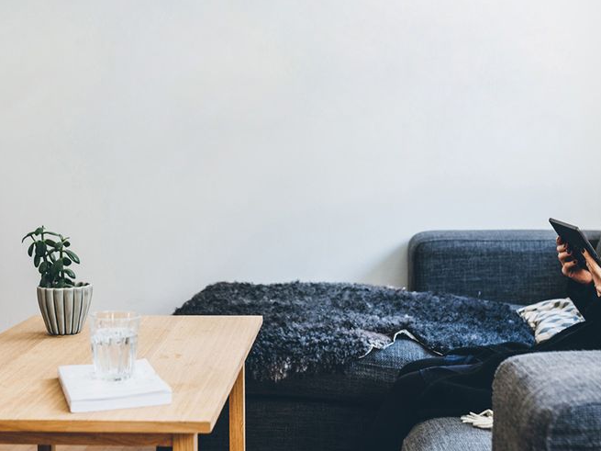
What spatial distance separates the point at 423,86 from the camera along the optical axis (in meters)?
3.33

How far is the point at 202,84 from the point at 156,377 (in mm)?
2158

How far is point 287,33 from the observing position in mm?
3345

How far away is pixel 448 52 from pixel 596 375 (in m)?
2.36

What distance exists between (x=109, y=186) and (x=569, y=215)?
176cm

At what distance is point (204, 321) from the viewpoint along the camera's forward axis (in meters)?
1.95

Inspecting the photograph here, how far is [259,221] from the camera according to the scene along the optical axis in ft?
11.1

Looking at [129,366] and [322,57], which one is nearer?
[129,366]

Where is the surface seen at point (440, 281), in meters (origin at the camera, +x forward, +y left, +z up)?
(3.04, -0.48, -0.19)

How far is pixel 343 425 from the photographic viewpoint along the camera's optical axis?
2263mm

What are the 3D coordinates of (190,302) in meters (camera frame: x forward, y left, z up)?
(2.81, 0.35, -0.25)

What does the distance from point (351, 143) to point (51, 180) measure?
1171mm

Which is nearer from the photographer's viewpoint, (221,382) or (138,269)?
(221,382)

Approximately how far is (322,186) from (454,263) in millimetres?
627

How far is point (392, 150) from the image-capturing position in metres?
3.35

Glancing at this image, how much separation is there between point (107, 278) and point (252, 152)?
2.46ft

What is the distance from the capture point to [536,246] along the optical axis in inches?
118

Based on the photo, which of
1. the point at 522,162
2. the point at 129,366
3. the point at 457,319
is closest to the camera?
the point at 129,366

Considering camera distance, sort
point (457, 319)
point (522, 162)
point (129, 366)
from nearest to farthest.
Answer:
point (129, 366), point (457, 319), point (522, 162)

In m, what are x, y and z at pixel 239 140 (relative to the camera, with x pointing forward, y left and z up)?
(3.37, 0.23, 0.32)

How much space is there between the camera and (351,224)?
338 centimetres

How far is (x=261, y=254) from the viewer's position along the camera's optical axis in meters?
3.40

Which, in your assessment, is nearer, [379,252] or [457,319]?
[457,319]
